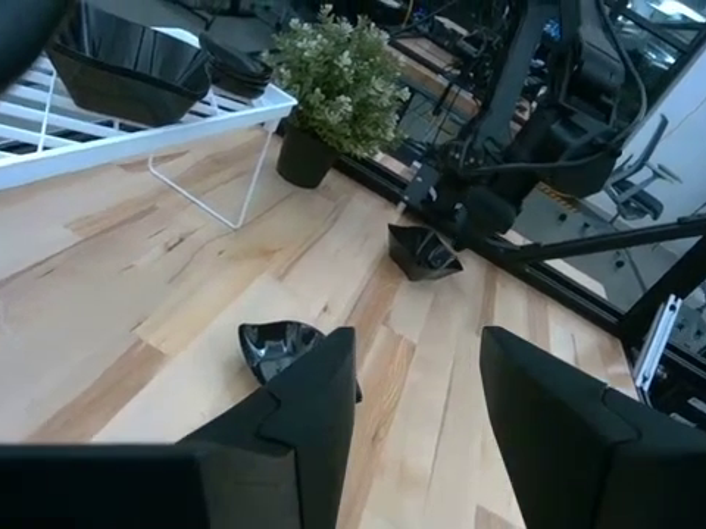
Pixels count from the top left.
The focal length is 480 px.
* **viewer distance to point [411, 484]:** 36.6 centimeters
* **depth of point [239, 96]:** 41.0 centimeters
* **camera range to point [146, 281]:** 41.2 centimeters
* **point [366, 495] depth value:** 34.2 centimeters
* **depth at point [336, 318]:** 48.1 centimeters
* **point [231, 347] z distance from camera:** 39.7 centimeters
